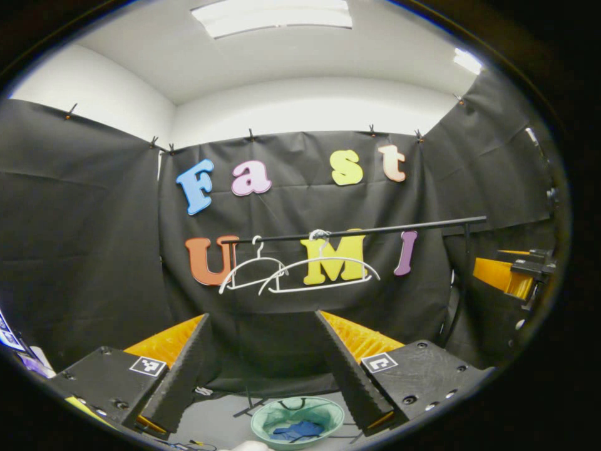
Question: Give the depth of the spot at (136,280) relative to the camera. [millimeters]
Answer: About 665 mm

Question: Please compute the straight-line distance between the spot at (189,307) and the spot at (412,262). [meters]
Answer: About 1.090 m

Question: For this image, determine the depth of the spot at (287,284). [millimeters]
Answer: About 808 mm

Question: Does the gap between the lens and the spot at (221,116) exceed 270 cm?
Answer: No

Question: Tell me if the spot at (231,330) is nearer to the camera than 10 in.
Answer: No

